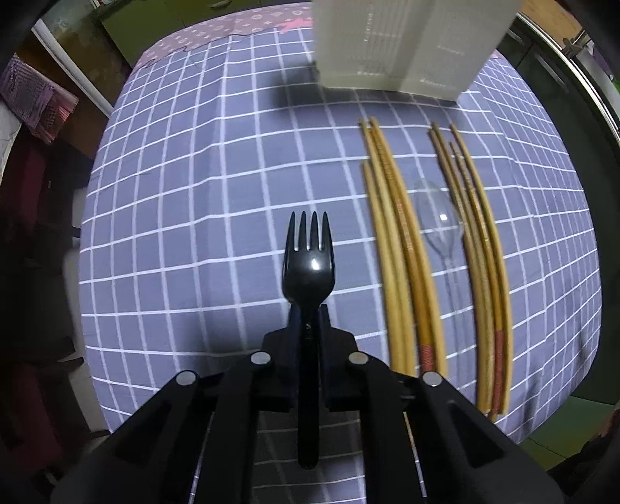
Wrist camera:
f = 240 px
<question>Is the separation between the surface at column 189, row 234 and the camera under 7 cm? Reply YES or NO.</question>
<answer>NO</answer>
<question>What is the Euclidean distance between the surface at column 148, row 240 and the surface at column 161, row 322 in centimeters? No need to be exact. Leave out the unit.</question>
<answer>6</answer>
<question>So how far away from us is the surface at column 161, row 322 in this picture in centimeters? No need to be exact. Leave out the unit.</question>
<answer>13</answer>
